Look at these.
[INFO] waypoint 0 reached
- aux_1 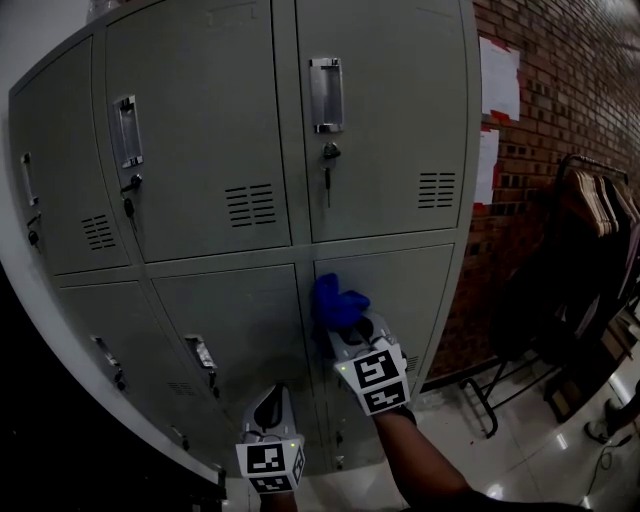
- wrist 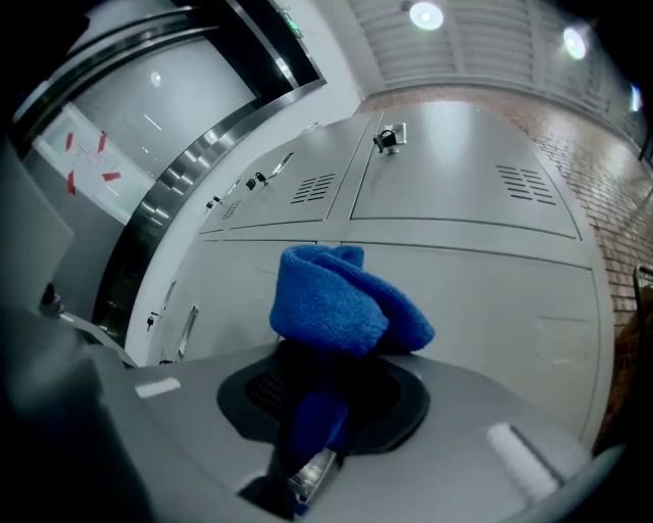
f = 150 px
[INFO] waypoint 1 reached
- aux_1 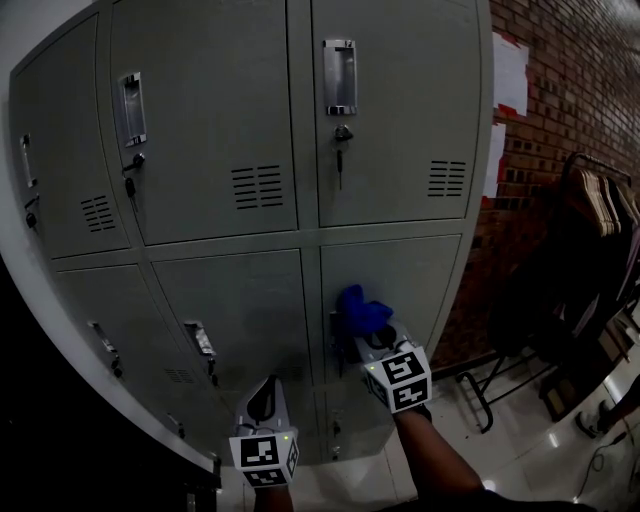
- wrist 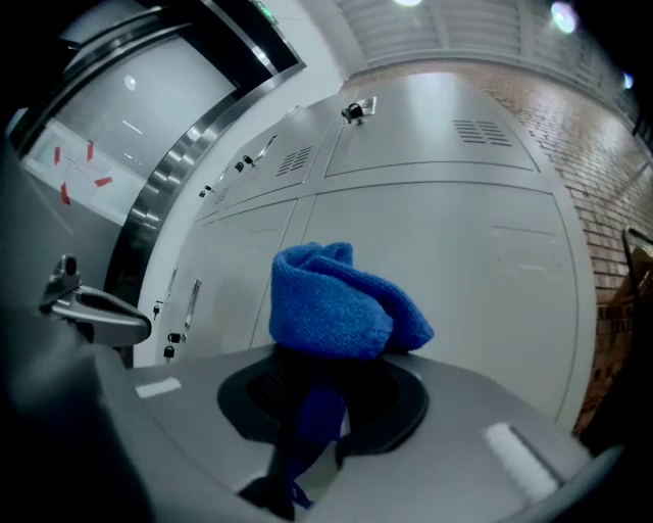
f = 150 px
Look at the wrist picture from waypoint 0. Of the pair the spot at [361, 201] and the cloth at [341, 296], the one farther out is the spot at [361, 201].
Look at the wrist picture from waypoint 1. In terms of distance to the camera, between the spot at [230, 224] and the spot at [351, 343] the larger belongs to the spot at [230, 224].
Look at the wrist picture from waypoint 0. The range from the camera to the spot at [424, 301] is 0.10m.
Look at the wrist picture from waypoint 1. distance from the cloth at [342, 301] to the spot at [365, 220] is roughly 0.10m
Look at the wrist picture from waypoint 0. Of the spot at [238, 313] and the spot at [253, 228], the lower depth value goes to the spot at [238, 313].
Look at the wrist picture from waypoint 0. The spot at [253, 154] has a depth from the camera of 0.70m.
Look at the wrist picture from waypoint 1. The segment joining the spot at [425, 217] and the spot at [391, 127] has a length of 0.18m.
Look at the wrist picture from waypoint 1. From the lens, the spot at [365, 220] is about 0.14m away.
